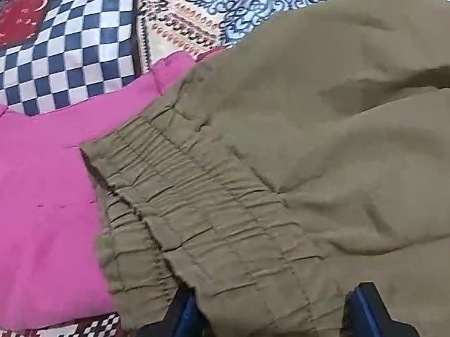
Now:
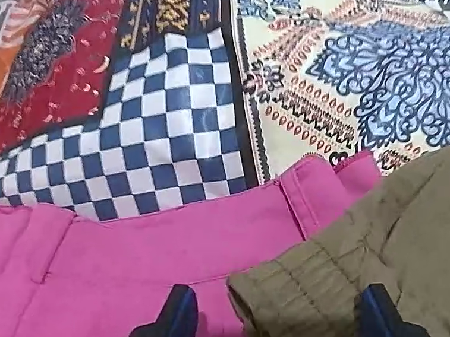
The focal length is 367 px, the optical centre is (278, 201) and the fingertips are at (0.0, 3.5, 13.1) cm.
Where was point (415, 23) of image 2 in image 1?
out of view
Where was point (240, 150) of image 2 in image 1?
[132, 55]
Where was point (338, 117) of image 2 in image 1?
[206, 29]
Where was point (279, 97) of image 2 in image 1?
[163, 17]
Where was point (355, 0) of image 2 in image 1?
out of view
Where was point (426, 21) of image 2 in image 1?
out of view
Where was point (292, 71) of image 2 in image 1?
out of view
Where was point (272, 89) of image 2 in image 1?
[159, 12]
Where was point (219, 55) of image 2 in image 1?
out of view
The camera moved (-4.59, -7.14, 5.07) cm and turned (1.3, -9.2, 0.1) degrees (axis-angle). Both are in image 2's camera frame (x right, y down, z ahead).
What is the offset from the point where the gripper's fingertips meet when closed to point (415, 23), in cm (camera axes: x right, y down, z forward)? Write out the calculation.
Same point in image 1: out of view, so can't triangulate
Depth by eye ≈ 23.3 cm
Right of the camera ≈ 10.1 cm
Down from the camera ≈ -13.1 cm
From the fingertips = (right, down, depth) - fingertips = (10.1, -13.1, 23.3) - (0.0, 3.5, 13.1) = (10.1, -16.6, 10.2) cm
Between the fingers? no
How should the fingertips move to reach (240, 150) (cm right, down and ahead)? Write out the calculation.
Same point in image 1: (132, 55)
Lens distortion: too large to triangulate
Depth by eye ≈ 19.7 cm
Right of the camera = (x - centre x) × depth / focal length = (240 - 278) × 19.7 / 367 = -2.0 cm
Down from the camera = (y - centre y) × depth / focal length = (150 - 201) × 19.7 / 367 = -2.7 cm
From the fingertips = (right, down, depth) - fingertips = (-2.0, -2.7, 19.7) - (0.0, 3.5, 13.1) = (-2.0, -6.2, 6.6) cm
Between the fingers? no
